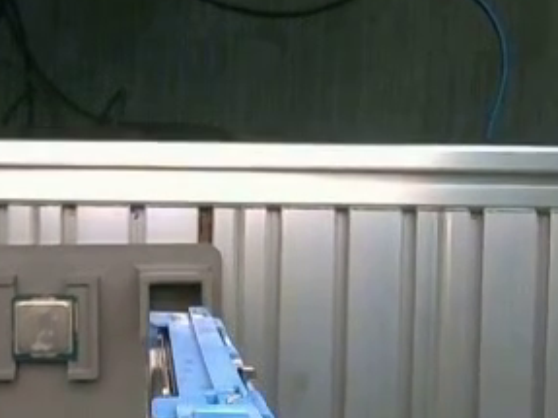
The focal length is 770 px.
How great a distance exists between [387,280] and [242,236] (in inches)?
3.53

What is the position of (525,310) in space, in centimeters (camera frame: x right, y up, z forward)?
(14.4, -6.0, 47.9)

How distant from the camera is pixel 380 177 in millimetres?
466

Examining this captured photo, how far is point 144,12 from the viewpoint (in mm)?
1265

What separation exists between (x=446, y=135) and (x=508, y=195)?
90.0 cm

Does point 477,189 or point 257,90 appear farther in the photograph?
point 257,90

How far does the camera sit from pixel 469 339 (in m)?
0.47

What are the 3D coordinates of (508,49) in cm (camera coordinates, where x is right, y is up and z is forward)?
(37.9, 26.7, 137.0)

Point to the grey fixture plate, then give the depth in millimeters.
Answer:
(61, 413), 425 millimeters

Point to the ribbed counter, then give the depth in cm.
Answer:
(506,397), 47.7 cm

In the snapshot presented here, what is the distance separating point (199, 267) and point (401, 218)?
0.12 metres

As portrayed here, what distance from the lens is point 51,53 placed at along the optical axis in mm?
1240

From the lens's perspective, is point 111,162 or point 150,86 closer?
point 111,162

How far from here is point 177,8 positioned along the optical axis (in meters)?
1.27

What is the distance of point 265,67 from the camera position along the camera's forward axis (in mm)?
1301

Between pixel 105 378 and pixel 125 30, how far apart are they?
93.2 centimetres

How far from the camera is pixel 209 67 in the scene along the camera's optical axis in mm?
1284

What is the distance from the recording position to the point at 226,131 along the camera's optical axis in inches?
50.80

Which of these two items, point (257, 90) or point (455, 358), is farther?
point (257, 90)
